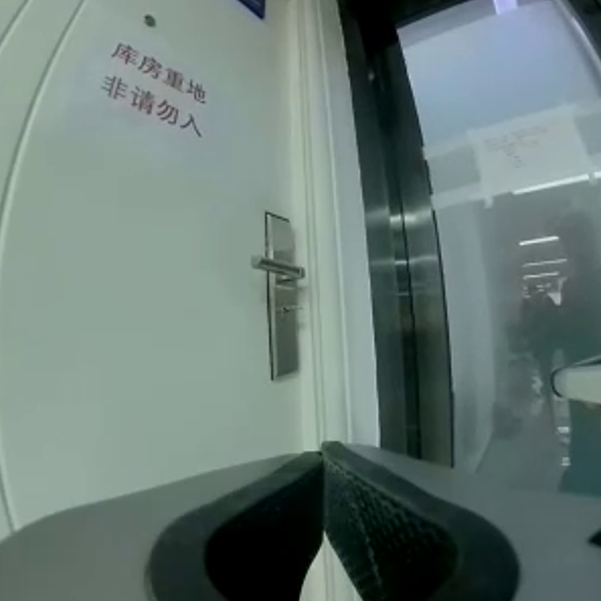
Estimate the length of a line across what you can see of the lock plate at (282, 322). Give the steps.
Physical size: about 34.0 cm
Edges: (270, 212), (295, 372)
Size in pixels = sqrt((295 - 270)^2 + (372 - 212)^2) = 162 px
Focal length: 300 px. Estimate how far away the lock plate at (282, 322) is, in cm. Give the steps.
Depth = focal length * physical size / size in pixels = 300 * 34.0 / 162 = 63.0 cm
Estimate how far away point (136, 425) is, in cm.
35.5
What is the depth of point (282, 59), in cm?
72.6
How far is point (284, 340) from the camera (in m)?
0.61
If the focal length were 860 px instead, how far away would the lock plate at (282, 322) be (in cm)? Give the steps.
Depth = focal length * physical size / size in pixels = 860 * 34.0 / 162 = 180.5 cm
